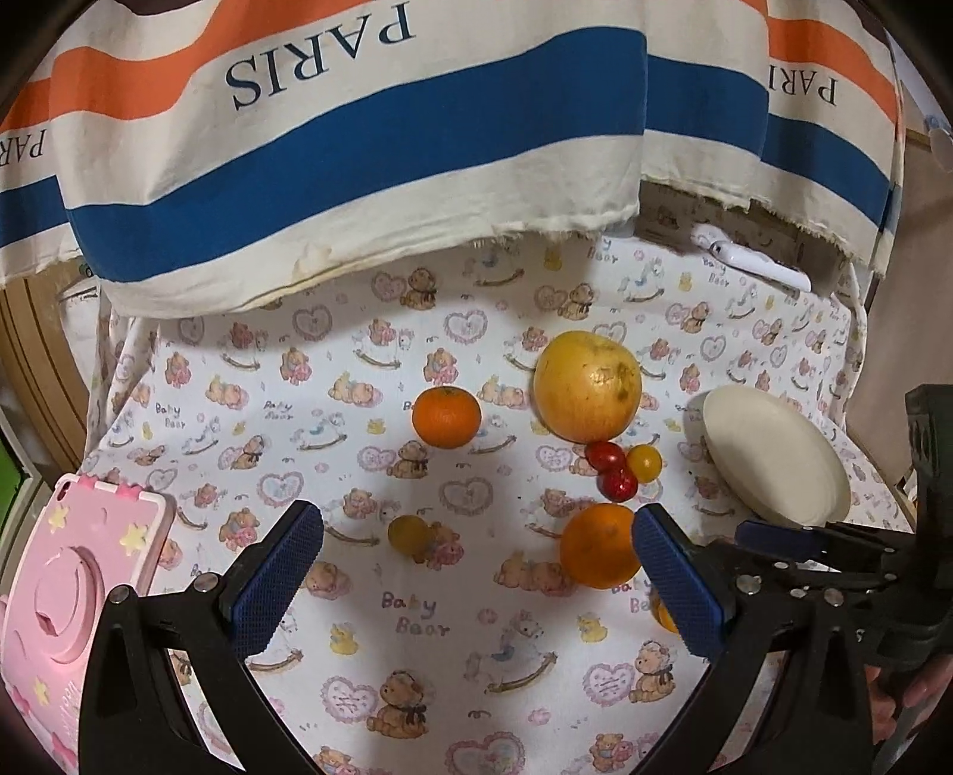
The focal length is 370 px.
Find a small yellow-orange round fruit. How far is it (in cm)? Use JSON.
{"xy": [587, 380], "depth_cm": 24.7}
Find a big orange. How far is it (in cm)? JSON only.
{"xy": [597, 555], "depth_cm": 17.0}
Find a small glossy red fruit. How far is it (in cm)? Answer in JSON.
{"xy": [603, 456], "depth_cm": 25.3}
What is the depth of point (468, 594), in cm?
18.2
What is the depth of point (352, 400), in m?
0.308
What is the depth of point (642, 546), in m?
0.099
